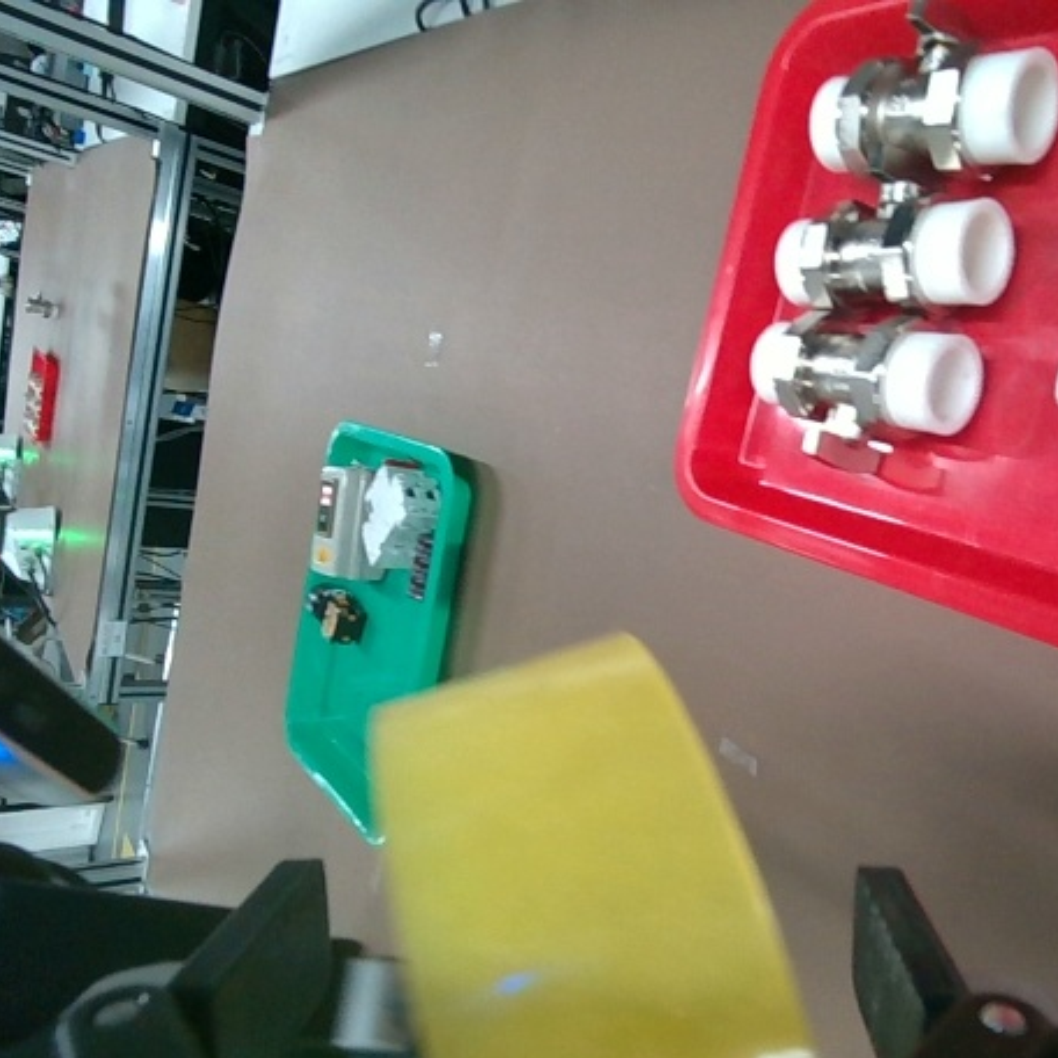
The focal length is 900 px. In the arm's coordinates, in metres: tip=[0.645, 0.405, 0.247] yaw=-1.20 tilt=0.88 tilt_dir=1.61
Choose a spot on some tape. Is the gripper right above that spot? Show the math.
Tape: pixel (585, 906)
Going straight down, the gripper lands at: (600, 887)
Gap right in the image ≈ 0.017 m
Gap up in the image ≈ 0.003 m
Image right, in the arm's axes = (cos(yaw), sin(yaw)) = (cos(-1.20), sin(-1.20)) = (0.362, -0.932)
Image up, in the arm's axes = (-sin(yaw), cos(yaw)) = (0.932, 0.362)
Move = gap right × image right + gap up × image up = 0.017 × (0.362, -0.932) + 0.003 × (0.932, 0.362) = (0.009, -0.015) m
Target = tip + move = (0.645, 0.405) + (0.009, -0.015) = (0.654, 0.390) m
Length of the move = √(0.009² + (-0.015)²) = 0.017 m
Lined up (within 0.02 m)? 0.017 < 0.02, so yes
